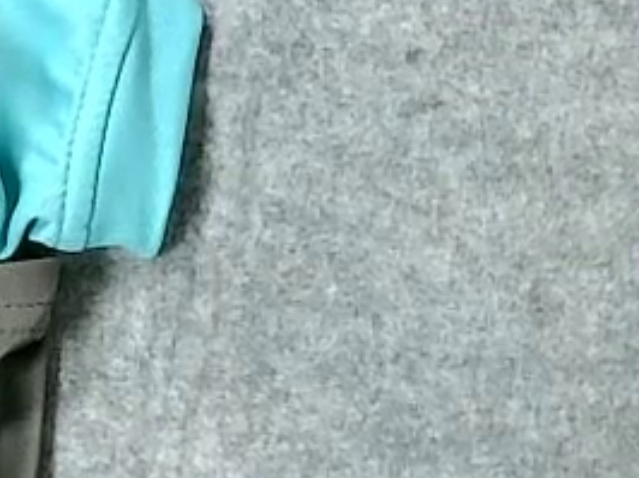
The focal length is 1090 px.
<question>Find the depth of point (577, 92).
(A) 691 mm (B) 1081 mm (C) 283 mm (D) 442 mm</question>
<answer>(C)</answer>
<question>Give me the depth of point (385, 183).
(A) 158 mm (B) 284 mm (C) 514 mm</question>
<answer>(B)</answer>
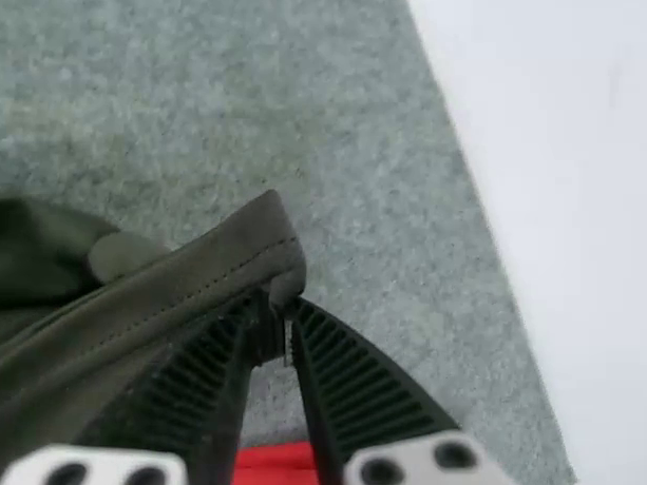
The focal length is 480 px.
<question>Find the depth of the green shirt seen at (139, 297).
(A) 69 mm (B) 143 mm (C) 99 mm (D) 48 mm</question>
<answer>(B)</answer>
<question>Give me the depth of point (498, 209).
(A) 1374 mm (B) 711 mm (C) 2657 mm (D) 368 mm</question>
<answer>(D)</answer>
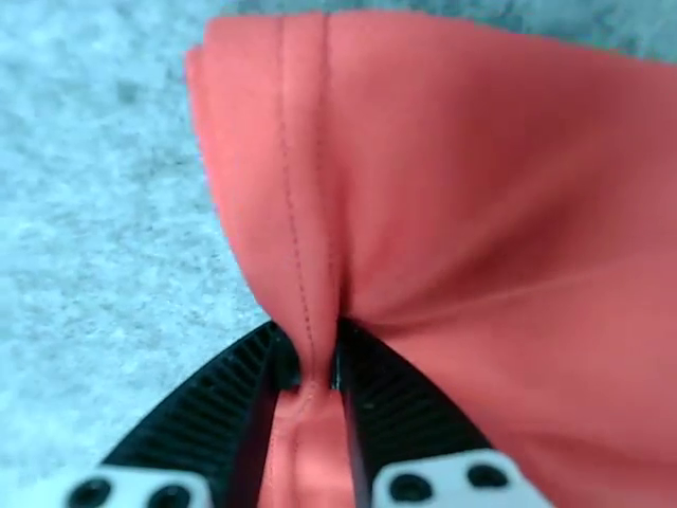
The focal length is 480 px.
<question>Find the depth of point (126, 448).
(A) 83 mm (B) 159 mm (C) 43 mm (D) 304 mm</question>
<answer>(A)</answer>
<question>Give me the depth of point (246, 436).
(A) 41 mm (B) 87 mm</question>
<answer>(B)</answer>
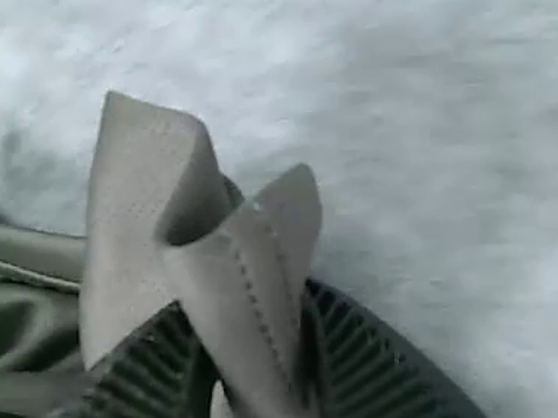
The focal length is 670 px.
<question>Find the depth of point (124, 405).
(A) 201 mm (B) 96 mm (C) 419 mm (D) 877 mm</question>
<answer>(B)</answer>
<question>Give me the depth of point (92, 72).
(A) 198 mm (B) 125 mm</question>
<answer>(A)</answer>
